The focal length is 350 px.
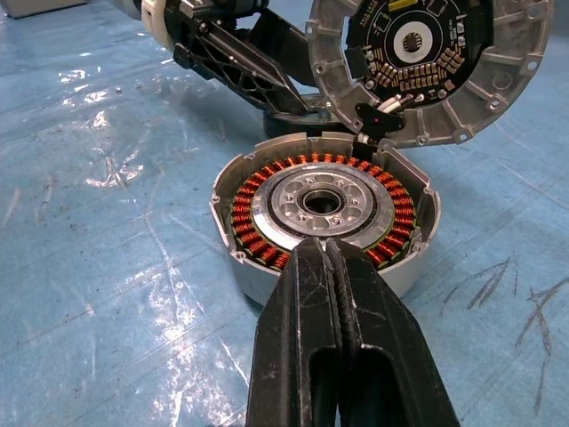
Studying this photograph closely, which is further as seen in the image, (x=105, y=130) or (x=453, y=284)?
(x=105, y=130)

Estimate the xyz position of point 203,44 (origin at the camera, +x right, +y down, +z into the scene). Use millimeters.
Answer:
(-44, -96, 197)

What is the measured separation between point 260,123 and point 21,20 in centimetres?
55.5

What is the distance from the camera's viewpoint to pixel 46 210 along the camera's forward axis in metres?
0.202

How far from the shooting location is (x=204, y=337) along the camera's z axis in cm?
14.0

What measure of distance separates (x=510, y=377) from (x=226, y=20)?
0.218m

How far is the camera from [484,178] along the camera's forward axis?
0.653 feet

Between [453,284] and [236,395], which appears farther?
[453,284]

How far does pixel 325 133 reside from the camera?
17.7 centimetres

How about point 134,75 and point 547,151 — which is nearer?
point 547,151

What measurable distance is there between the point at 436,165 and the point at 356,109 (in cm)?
7.6

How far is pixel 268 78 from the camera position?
0.619ft

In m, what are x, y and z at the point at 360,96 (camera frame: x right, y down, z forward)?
(0.037, -0.055, 0.163)

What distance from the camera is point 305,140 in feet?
0.577

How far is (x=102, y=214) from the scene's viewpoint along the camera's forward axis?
0.196 m

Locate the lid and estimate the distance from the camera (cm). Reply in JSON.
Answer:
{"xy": [427, 62], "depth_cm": 14.5}

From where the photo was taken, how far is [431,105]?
151mm
